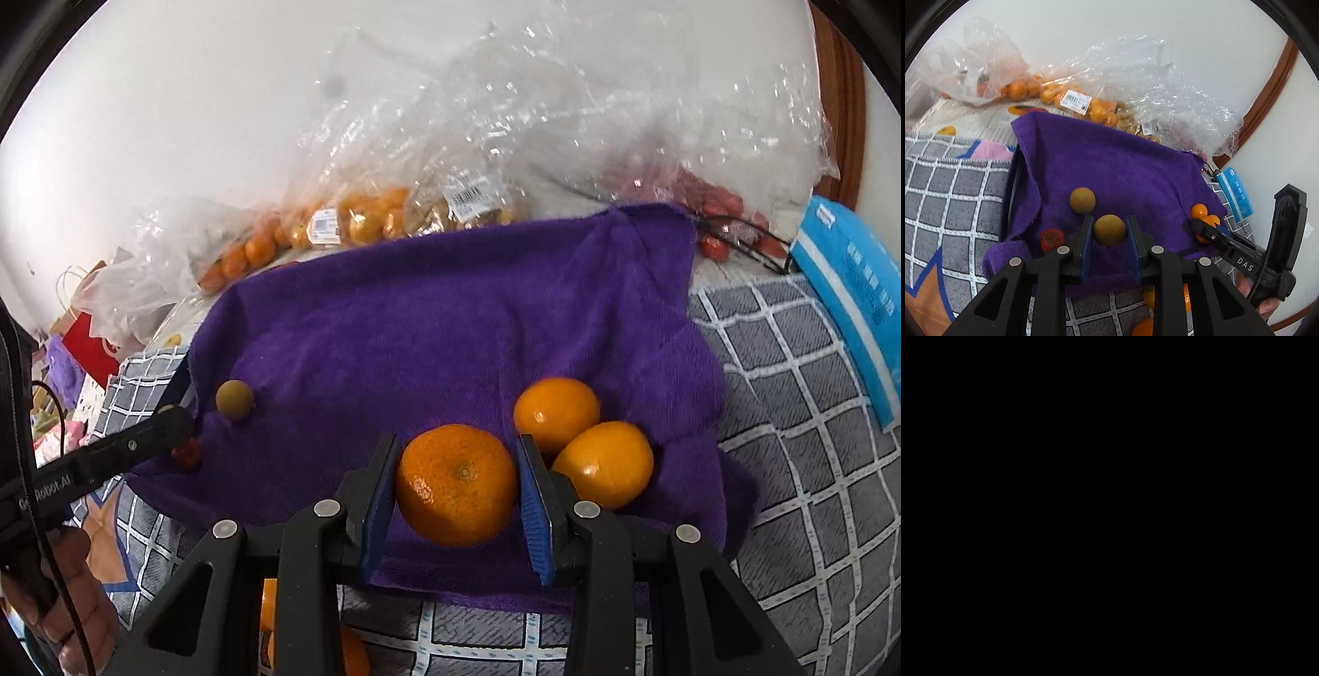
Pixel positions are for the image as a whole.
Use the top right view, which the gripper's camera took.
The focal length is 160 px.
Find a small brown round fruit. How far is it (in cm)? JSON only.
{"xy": [1110, 229], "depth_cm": 10.6}
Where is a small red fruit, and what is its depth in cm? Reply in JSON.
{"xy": [1052, 239], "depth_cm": 11.4}
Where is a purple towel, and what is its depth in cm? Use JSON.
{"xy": [1112, 165], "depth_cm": 23.5}
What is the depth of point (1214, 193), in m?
0.267
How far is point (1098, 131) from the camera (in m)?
0.234
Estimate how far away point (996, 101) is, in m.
0.209
